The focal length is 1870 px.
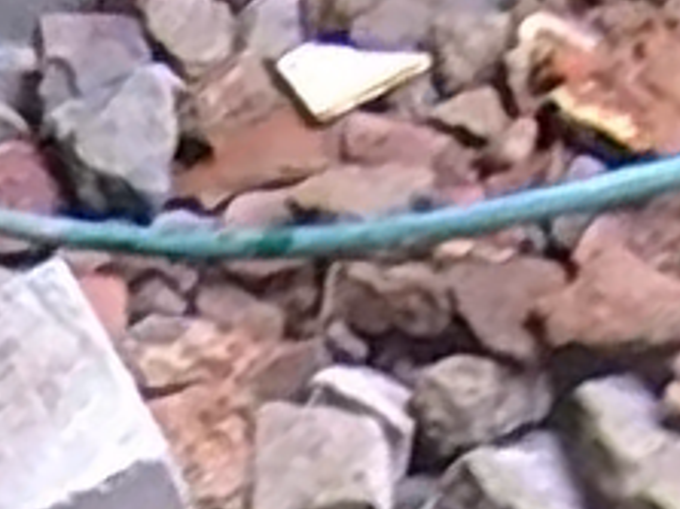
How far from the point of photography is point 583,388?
990 mm

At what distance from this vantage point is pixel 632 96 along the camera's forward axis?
3.640 ft

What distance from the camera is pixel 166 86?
1.233m

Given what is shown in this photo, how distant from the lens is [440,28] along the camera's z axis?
1222 millimetres

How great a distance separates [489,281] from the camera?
1.055m

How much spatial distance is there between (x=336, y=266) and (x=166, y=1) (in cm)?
34.1

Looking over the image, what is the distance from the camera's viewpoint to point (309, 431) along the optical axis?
102.8 cm

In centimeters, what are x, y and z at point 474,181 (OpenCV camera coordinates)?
(7.9, -4.3, 111.4)

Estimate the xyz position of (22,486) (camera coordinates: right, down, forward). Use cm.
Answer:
(-15.7, 11.4, 91.6)

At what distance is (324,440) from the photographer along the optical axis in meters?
1.021

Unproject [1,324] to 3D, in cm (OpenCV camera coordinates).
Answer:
(-18.0, 3.7, 98.3)

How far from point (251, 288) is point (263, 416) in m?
0.100

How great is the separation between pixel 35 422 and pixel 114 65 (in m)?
0.399

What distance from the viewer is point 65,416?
3.081 ft

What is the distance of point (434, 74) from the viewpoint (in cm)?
121.1

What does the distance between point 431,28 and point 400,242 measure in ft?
0.624
